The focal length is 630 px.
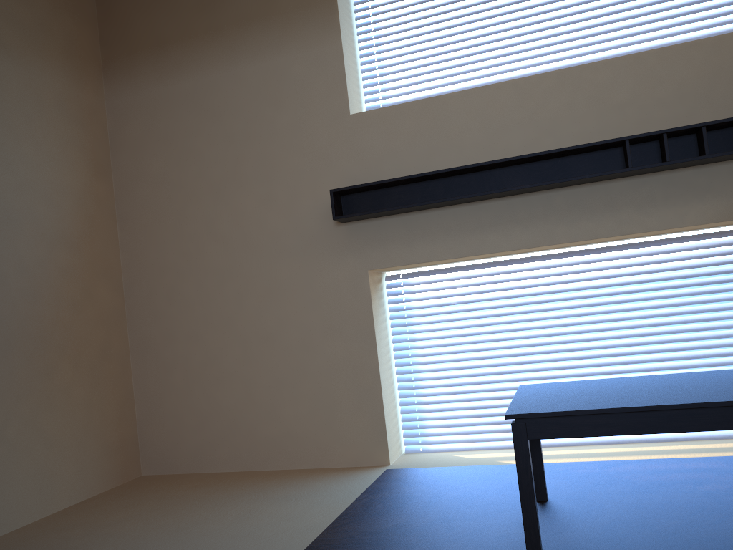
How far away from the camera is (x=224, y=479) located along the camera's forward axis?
15.3ft

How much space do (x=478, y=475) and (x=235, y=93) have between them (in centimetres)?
331

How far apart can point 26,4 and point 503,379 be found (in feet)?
14.3

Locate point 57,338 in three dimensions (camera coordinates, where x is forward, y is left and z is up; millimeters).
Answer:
(4455, 2168, -327)

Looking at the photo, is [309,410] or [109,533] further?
[309,410]

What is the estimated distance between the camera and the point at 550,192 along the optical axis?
13.7 ft

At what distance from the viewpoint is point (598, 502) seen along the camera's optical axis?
127 inches

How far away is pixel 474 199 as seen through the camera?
4.24 metres

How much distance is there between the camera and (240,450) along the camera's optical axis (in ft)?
15.9

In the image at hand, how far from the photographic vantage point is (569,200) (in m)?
4.15

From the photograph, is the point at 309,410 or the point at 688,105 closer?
the point at 688,105

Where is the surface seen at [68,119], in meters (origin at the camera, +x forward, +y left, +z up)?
(4.81, 2.26, 1.30)

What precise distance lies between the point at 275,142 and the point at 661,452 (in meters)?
3.42

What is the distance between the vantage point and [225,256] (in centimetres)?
490

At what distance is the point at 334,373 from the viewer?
463 centimetres

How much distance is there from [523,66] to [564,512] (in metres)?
3.08

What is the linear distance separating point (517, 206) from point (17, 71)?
140 inches

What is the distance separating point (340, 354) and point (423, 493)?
126cm

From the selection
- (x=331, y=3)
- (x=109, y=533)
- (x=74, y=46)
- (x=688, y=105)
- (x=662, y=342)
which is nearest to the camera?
(x=109, y=533)

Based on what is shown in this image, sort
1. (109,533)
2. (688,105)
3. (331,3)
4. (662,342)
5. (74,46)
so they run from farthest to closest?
(74,46) → (331,3) → (662,342) → (688,105) → (109,533)

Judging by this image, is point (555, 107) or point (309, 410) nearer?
point (555, 107)

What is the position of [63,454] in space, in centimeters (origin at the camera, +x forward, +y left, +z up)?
(438, 209, -112)

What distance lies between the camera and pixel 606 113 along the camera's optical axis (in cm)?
408
